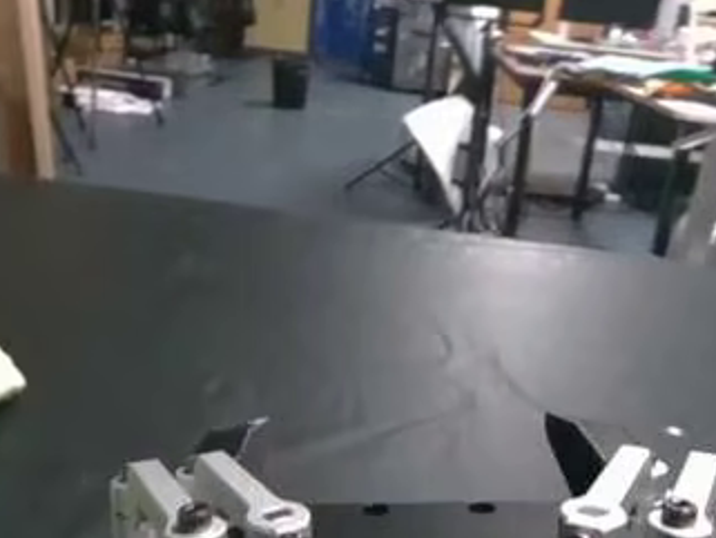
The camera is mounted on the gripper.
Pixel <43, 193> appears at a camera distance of 632mm.
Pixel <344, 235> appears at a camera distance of 595mm.
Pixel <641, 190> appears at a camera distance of 3771mm.
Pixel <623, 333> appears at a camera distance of 476mm.
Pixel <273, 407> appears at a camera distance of 371mm.
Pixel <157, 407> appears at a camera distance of 364mm.
